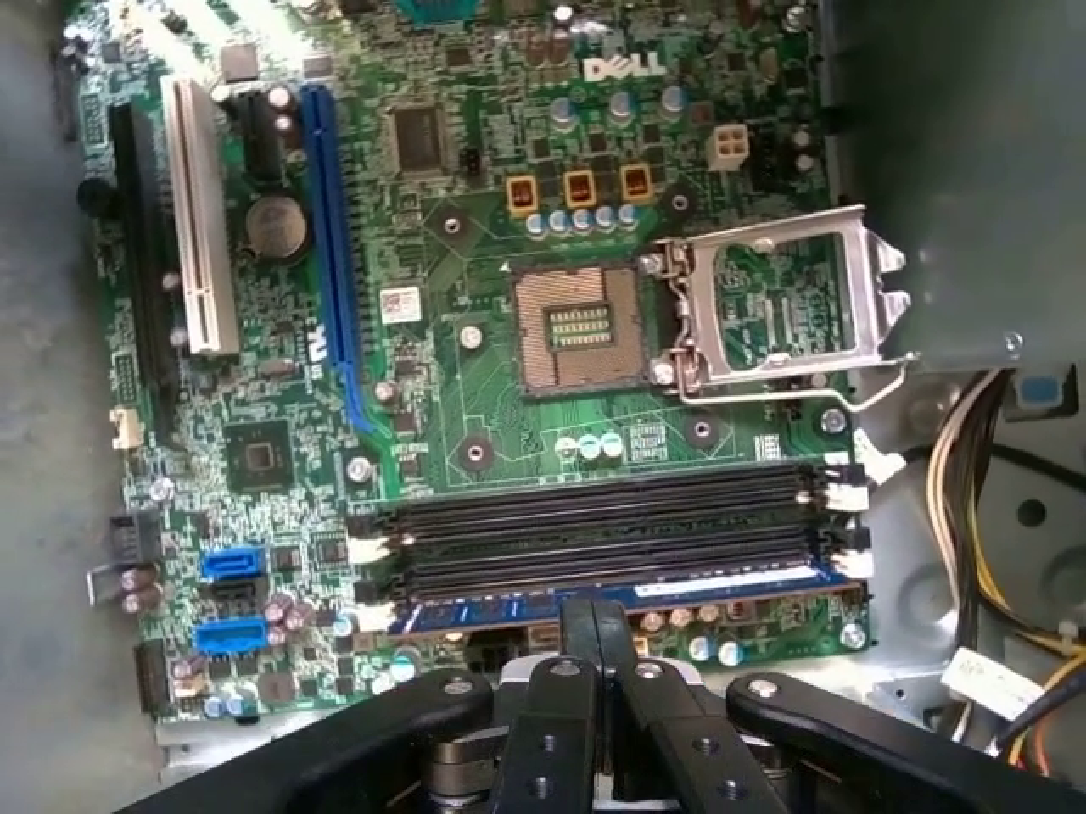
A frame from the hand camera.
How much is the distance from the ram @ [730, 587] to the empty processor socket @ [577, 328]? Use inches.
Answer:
About 3.7 in, straight-line.
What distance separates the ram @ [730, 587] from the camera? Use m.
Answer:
0.194 m.
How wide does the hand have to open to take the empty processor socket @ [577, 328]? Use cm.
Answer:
Close to 3.9 cm.
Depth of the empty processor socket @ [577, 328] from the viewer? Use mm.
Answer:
Its depth is about 220 mm.
